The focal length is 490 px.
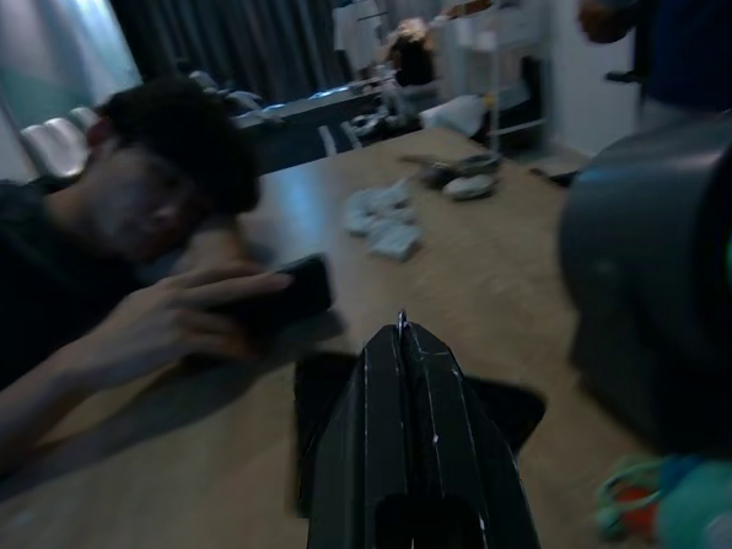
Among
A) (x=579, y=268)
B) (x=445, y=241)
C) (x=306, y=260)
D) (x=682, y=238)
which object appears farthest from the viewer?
(x=445, y=241)

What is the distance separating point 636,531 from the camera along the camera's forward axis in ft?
0.771

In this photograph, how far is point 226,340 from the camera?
1.356 feet

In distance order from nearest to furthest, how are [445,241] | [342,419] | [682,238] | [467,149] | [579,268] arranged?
[342,419], [682,238], [579,268], [445,241], [467,149]

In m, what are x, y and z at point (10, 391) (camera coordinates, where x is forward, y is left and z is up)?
(0.370, 0.271, -0.089)

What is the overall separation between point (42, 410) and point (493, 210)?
1.569ft

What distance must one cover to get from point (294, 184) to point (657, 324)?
0.696 meters

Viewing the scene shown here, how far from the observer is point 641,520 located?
0.238 metres

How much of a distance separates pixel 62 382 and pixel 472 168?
508mm

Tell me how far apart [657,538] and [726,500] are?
4.2cm

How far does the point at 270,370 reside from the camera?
0.419 metres

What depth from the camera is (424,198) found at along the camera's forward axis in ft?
2.146

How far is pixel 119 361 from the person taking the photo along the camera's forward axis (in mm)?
378

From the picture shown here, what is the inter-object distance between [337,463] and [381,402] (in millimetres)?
12

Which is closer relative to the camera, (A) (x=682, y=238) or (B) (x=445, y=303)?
(A) (x=682, y=238)

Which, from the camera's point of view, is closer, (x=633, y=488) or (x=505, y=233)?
(x=633, y=488)

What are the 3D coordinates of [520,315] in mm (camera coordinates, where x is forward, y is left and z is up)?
(401, -125, -33)

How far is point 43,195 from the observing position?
0.584 metres

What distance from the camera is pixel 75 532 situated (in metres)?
0.321

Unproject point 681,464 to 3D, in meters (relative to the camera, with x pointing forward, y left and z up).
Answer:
(0.247, -0.159, -0.096)

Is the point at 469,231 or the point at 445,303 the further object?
the point at 469,231

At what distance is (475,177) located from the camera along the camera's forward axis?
63.6cm

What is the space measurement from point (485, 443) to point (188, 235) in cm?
58.9
